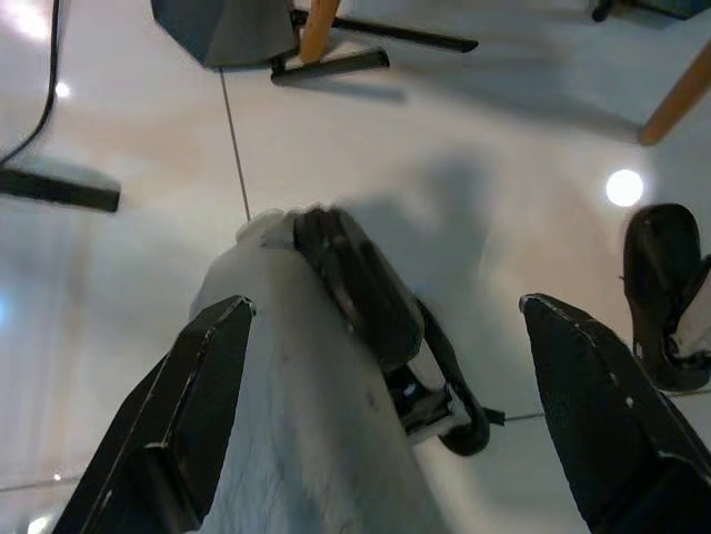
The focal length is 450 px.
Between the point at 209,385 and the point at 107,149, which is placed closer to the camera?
the point at 209,385

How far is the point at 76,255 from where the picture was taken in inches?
21.57

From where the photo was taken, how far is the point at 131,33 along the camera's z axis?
1.752ft

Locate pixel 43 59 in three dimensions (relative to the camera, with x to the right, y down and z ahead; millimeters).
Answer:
(-377, -247, 540)

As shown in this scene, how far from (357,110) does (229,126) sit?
0.500ft

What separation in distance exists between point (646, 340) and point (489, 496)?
25.3 cm

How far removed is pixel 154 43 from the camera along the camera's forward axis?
0.533 m

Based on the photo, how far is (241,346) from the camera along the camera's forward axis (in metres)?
0.105

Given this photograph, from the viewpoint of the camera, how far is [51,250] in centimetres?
54.9

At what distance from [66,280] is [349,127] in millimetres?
391

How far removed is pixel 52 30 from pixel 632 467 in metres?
0.693

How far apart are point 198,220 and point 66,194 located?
0.135 meters

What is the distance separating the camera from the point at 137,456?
6.6cm

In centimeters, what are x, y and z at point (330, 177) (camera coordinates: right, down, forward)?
(-3.3, -10.4, 53.1)

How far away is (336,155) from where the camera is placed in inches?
20.87

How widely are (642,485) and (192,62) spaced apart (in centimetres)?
58.9

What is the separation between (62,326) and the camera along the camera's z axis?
0.550m

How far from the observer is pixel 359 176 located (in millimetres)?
531

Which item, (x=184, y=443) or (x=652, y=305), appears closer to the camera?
(x=184, y=443)

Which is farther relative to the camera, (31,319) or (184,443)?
(31,319)

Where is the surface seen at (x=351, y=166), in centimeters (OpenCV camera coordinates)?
(-0.8, -11.6, 53.1)
